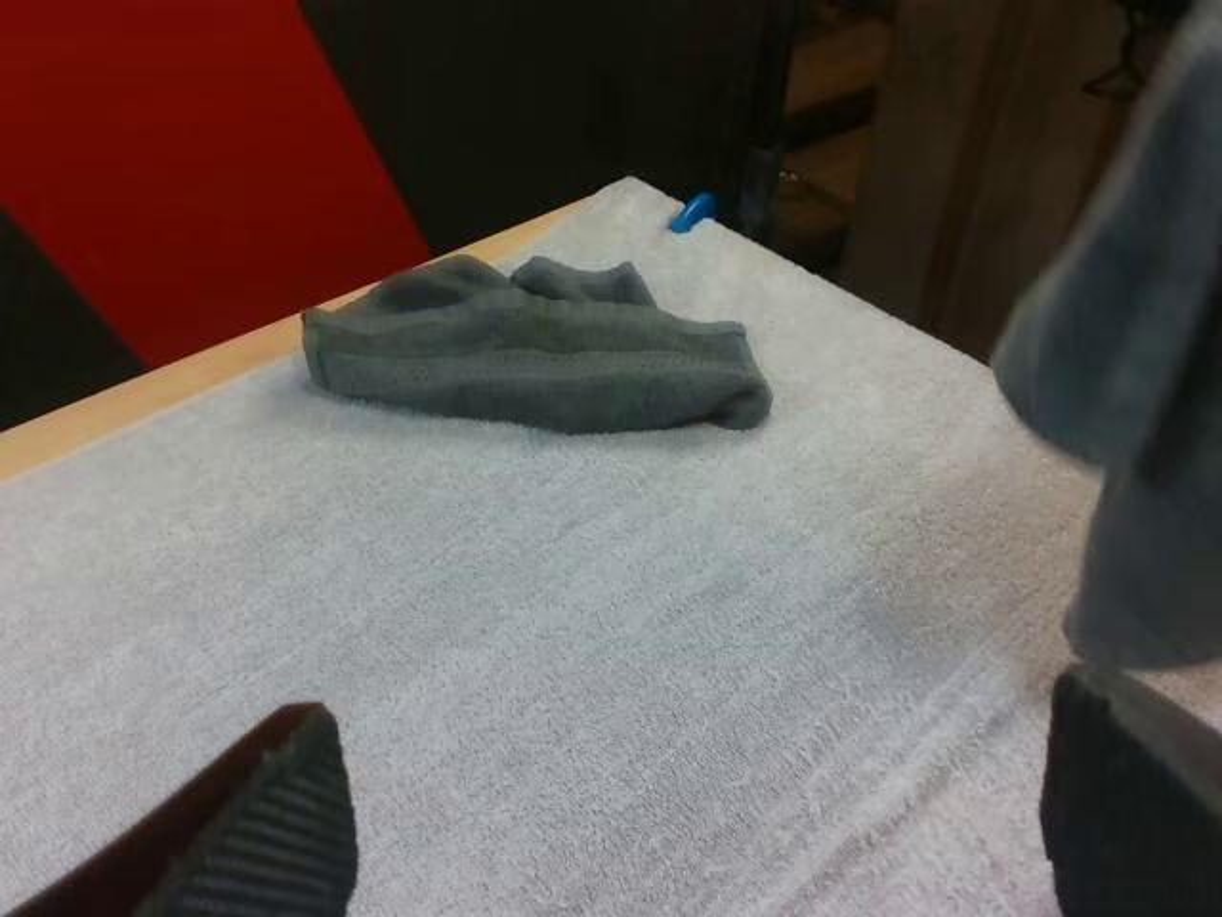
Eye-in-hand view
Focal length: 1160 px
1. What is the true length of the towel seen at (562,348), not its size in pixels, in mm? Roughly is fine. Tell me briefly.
Looks like 268 millimeters.
